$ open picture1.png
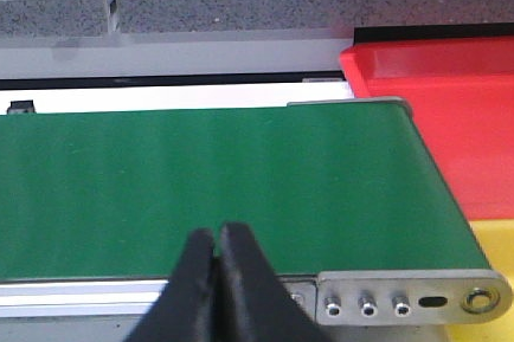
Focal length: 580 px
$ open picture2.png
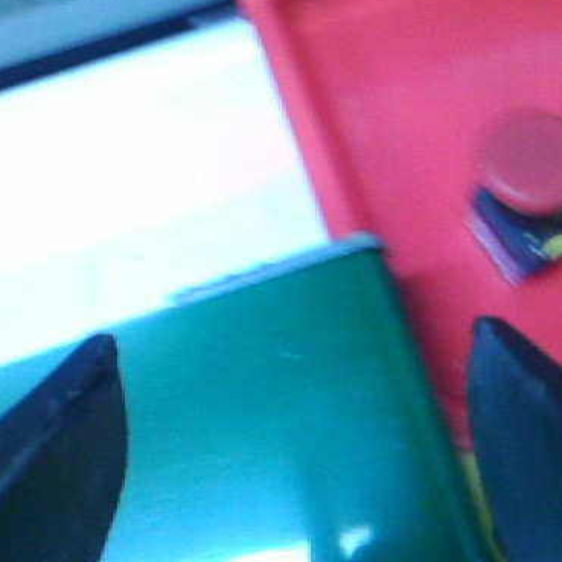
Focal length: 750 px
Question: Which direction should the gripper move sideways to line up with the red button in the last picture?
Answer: Right.

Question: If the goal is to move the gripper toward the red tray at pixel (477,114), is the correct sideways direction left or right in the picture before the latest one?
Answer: Right.

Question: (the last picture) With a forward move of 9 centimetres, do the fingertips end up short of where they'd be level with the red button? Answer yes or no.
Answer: Yes.

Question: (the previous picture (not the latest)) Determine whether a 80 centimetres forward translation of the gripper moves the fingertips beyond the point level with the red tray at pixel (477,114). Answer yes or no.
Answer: Yes.

